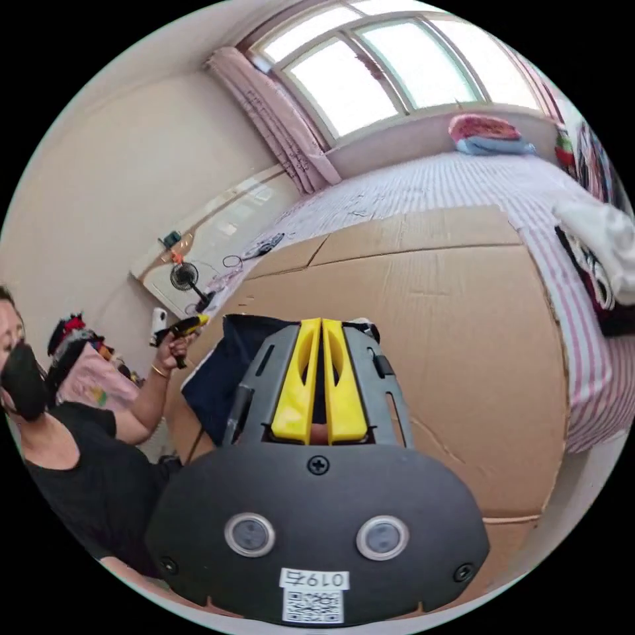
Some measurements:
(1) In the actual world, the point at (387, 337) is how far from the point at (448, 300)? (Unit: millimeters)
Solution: 172 mm.
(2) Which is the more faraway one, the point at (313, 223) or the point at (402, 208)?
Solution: The point at (313, 223).
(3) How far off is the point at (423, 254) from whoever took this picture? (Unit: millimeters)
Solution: 504 mm.
